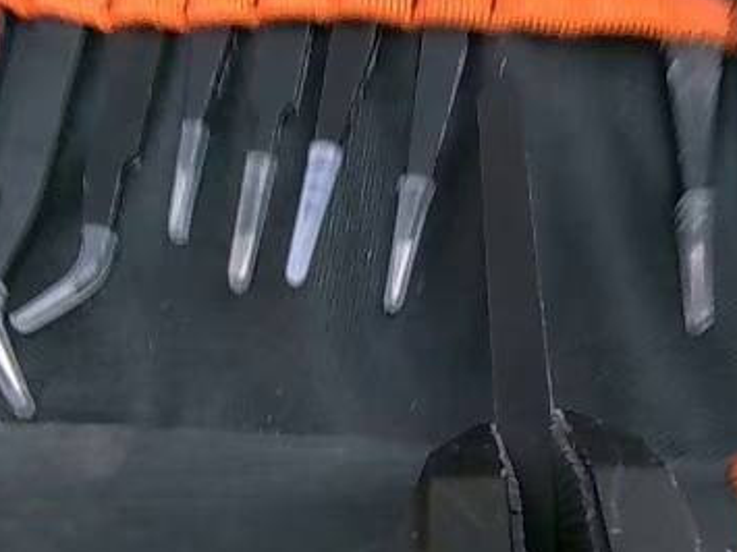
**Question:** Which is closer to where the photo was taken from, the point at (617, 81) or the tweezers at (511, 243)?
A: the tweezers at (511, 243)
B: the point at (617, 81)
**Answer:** A

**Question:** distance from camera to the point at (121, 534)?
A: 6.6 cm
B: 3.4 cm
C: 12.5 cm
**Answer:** C

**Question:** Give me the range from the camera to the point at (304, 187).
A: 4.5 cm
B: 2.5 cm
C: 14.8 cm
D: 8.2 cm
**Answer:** C

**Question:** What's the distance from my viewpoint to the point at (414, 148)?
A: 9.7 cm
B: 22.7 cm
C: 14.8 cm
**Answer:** C

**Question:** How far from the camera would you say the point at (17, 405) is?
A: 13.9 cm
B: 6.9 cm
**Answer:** A

